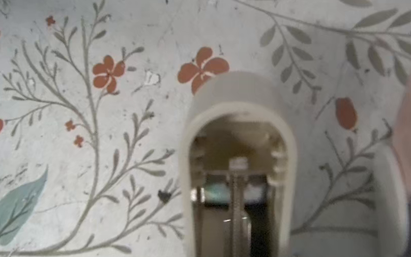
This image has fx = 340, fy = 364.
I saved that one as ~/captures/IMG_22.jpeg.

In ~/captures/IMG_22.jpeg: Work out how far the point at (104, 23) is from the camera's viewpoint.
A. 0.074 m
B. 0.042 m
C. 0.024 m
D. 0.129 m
D.
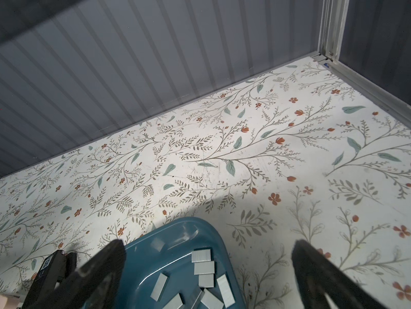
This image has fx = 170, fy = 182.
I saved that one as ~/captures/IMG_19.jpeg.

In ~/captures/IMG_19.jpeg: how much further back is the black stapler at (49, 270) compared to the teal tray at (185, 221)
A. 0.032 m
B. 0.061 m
B.
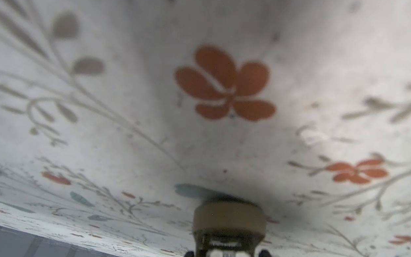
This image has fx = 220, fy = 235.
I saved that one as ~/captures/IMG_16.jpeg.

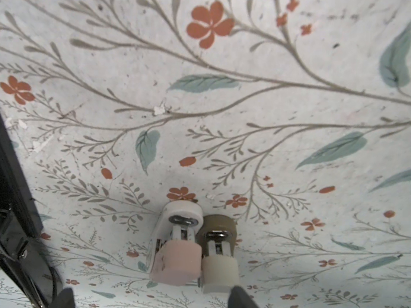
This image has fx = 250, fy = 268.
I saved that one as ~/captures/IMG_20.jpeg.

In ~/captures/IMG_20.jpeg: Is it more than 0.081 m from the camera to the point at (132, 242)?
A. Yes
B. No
A.
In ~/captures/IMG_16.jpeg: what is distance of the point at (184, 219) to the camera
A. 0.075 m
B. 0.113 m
B.
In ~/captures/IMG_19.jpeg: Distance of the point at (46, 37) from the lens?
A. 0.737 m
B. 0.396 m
B.
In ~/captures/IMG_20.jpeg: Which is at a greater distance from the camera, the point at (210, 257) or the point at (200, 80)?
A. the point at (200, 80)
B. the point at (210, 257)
B.
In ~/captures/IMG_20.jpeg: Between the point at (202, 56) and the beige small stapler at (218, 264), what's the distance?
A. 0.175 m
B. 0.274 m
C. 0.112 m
C.
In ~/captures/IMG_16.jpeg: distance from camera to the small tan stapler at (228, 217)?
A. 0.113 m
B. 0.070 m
B.
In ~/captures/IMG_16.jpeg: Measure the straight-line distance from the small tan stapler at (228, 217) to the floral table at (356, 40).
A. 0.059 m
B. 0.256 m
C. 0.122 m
A.
